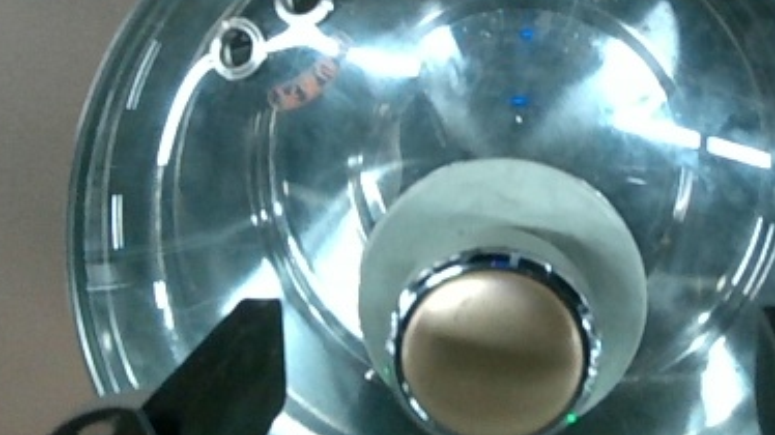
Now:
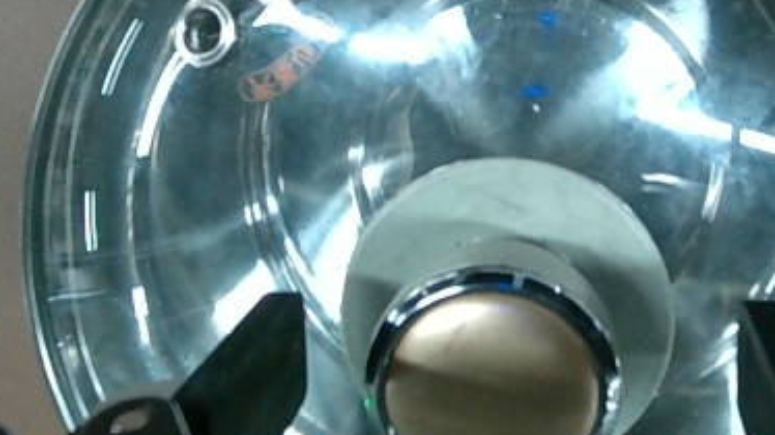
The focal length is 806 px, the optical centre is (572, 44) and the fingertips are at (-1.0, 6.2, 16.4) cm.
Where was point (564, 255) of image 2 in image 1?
[553, 241]
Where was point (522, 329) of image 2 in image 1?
[518, 301]
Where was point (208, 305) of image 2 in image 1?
[221, 297]
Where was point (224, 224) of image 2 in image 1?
[235, 225]
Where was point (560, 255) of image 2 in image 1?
[549, 241]
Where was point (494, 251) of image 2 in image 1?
[493, 236]
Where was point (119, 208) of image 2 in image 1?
[148, 208]
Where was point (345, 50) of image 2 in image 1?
[361, 65]
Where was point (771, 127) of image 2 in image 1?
[730, 132]
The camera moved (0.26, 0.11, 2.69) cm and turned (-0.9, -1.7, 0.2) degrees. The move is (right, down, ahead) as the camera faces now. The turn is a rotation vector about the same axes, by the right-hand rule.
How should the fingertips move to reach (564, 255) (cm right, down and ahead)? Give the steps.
In image 1: (553, 241)
Lens distortion: small
Without the rotation = (553, 241) rotated by (0.9, 1.7, -0.2) degrees = (578, 228)
Disparity in y = 228 − 255 = -27 px
Pixels from centre = 228 − 44 = 184 px
Depth = (focal length × move down − pixels from centre × move ahead) / disparity = (806 × 0.11 − 184 × 2.69) / (-27) = (88.66 − 494.96) / (-27) = -406.3 / (-27) = 15.0 cm
Right of the camera = (x − centre x) × depth / focal length = (564 − 572) × 15.0 / 806 = -0.1 cm
Down from the camera = (y − centre y) × depth / focal length = (255 − 44) × 15.0 / 806 = 3.9 cm
Offset = (right, down, depth) − fingertips = (-0.1, 3.9, 15.0) − (-1.0, 6.2, 16.4) = (0.9, -2.3, -1.4) cm
Between the fingers? no
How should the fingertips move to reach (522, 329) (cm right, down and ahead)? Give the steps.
In image 1: (518, 301)
Lens distortion: small
Without the rotation = (518, 301) rotated by (0.9, 1.7, -0.2) degrees = (543, 287)
Disparity in y = 287 − 329 = -42 px
Pixels from centre = 287 − 44 = 243 px
Depth = (focal length × move down − pixels from centre × move ahead) / disparity = (806 × 0.11 − 243 × 2.69) / (-42) = (88.66 − 653.67) / (-42) = -565.01 / (-42) = 13.5 cm
Right of the camera = (x − centre x) × depth / focal length = (522 − 572) × 13.5 / 806 = -0.8 cm
Down from the camera = (y − centre y) × depth / focal length = (329 − 44) × 13.5 / 806 = 4.8 cm
Offset = (right, down, depth) − fingertips = (-0.8, 4.8, 13.5) − (-1.0, 6.2, 16.4) = (0.2, -1.4, -2.9) cm
Between the fingers? maybe
